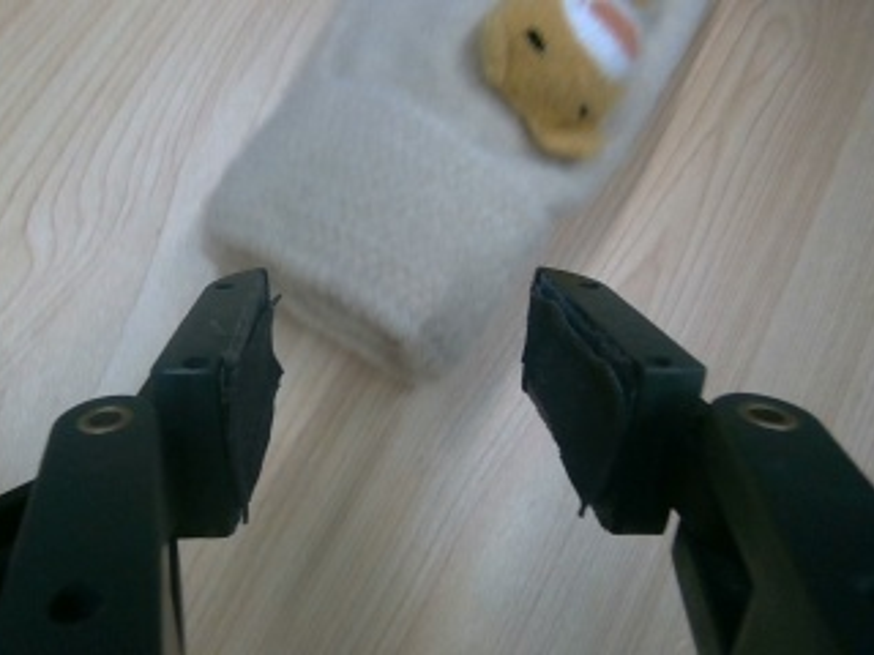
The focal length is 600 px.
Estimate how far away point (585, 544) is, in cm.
15.6
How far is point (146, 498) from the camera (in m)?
0.061
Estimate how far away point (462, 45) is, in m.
0.151
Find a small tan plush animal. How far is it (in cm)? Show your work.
Position in the image: (558, 45)
Edges: (487, 80), (624, 80)
Size in the image = 624 - 487 = 137 px
Actual size ≈ 3.1 cm
Distance from the camera = focal length × actual size / size in the image = 600 × 3.1 / 137 = 13.6 cm
